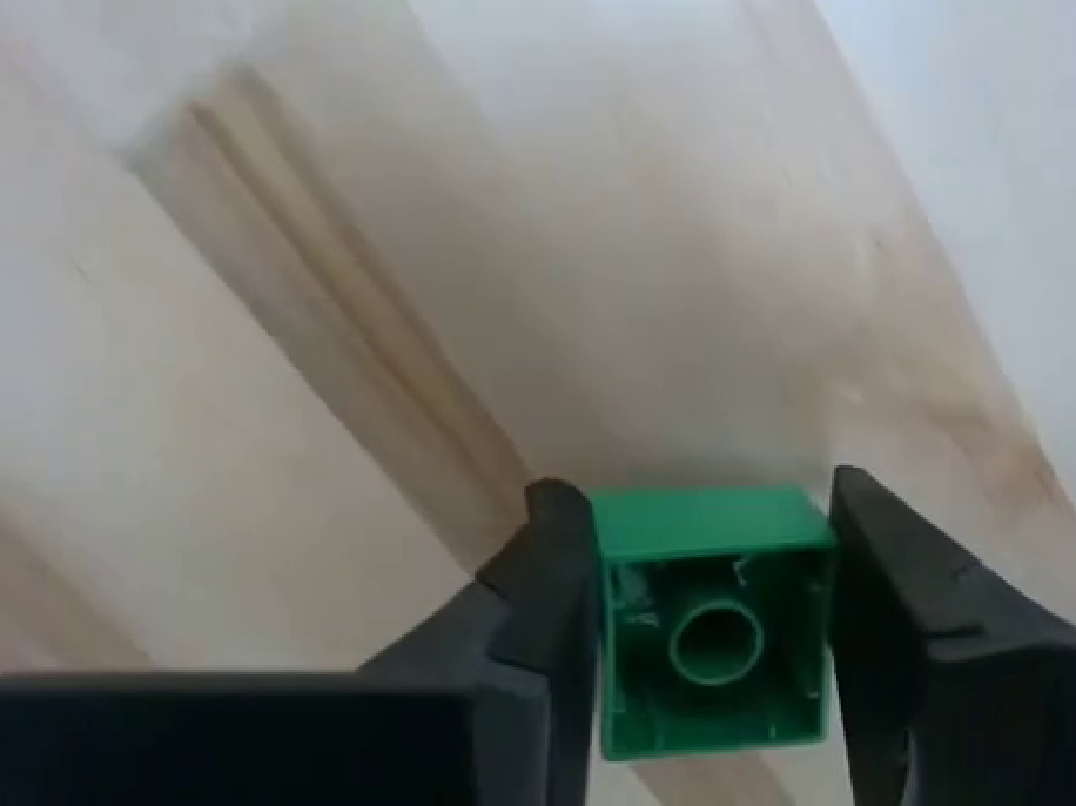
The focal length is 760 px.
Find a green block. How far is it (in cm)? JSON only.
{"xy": [717, 555], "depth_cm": 9.4}
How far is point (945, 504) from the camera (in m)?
0.12
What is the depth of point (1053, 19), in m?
0.10
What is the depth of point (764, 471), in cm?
11.7
